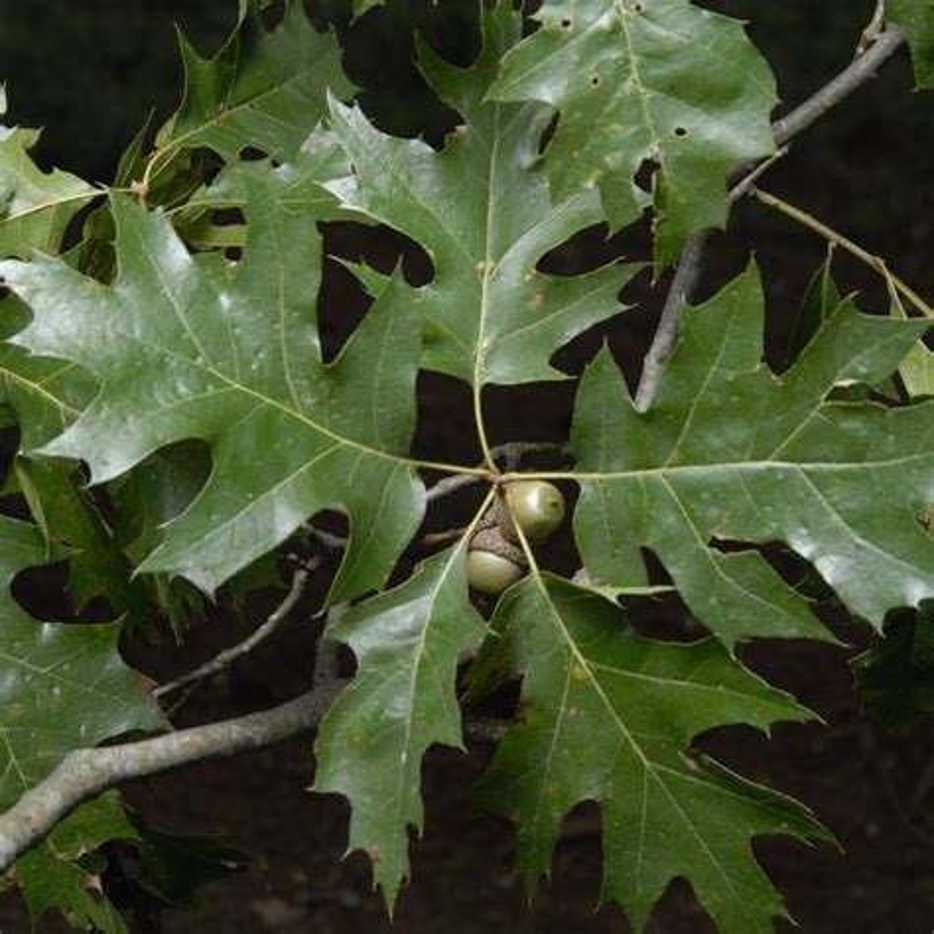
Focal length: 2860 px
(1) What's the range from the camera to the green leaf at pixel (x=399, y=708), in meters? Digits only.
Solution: 0.711
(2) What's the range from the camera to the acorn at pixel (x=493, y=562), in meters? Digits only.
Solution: 0.752
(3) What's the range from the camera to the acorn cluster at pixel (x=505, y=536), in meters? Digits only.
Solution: 0.756
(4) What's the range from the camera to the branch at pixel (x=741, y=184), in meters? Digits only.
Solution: 0.826
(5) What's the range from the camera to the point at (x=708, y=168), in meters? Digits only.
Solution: 0.725
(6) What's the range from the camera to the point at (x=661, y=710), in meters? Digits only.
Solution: 0.734
